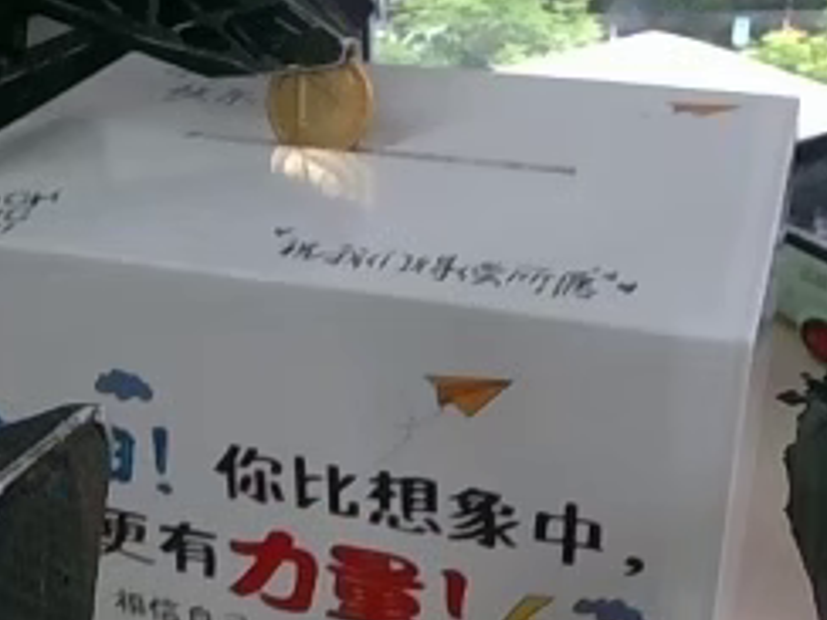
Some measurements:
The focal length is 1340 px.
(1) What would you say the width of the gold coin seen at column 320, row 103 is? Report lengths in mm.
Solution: The gold coin seen at column 320, row 103: about 23 mm.
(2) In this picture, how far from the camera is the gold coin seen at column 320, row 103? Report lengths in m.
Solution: I'd say 0.268 m.
